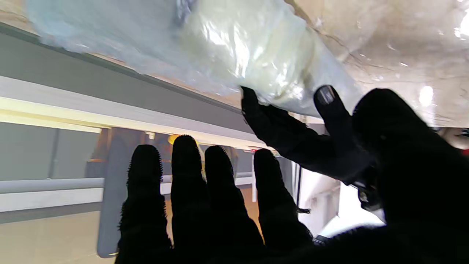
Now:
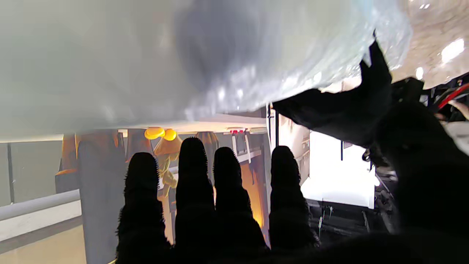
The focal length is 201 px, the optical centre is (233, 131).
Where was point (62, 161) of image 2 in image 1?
[95, 150]
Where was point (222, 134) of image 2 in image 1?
[242, 151]
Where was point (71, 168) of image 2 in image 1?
[101, 158]
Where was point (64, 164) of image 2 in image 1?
[96, 154]
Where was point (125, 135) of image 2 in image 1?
[151, 137]
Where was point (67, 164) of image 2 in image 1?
[98, 154]
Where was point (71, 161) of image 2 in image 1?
[102, 152]
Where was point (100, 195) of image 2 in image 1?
[120, 187]
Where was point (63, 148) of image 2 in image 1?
[98, 140]
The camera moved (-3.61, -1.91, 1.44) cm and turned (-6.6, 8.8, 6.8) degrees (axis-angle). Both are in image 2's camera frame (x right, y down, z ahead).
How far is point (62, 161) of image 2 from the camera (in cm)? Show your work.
In image 1: (95, 150)
Lens distortion: small
With the camera's turn undone = (95, 150) rotated by (6.6, -8.8, -6.8) degrees = (48, 148)
Disparity in x = 48 − 62 = -14 px
Pixels from centre = 48 − 233 = -185 px
Depth = (focal length × move right − pixels from centre × move ahead) / disparity = (201 × (-3.61) − (-185) × 1.44) / (-14) = (-725.61 − (-266.4)) / (-14) = -459.21 / (-14) = 32.8 cm
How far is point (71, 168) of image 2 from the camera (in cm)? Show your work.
In image 1: (101, 158)
Lens distortion: small
With the camera's turn undone = (101, 158) rotated by (6.6, -8.8, -6.8) degrees = (57, 156)
Disparity in x = 57 − 71 = -14 px
Pixels from centre = 57 − 233 = -176 px
Depth = (focal length × move right − pixels from centre × move ahead) / disparity = (201 × (-3.61) − (-176) × 1.44) / (-14) = (-725.61 − (-253.44)) / (-14) = -472.17 / (-14) = 33.7 cm
